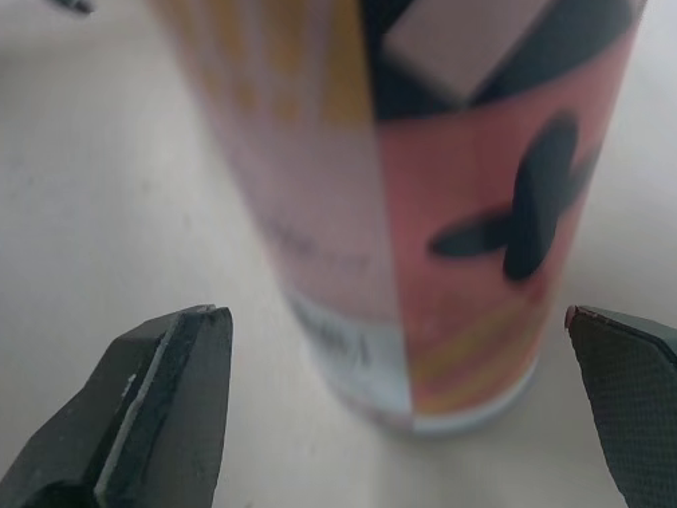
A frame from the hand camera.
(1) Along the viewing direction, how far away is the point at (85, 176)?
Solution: 21.9 cm
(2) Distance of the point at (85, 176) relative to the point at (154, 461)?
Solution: 18.8 cm
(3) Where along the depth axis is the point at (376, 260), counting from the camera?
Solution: 7.9 cm
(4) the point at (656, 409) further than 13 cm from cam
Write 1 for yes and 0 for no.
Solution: 0
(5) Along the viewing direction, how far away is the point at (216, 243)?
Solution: 18.6 cm
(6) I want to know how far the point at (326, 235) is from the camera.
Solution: 7.9 cm
